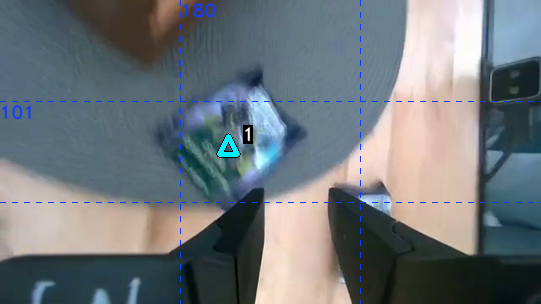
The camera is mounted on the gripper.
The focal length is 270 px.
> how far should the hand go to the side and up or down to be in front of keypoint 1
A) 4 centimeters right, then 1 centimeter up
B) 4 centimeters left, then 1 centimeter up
B
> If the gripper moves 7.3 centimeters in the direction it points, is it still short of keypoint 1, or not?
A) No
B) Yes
A
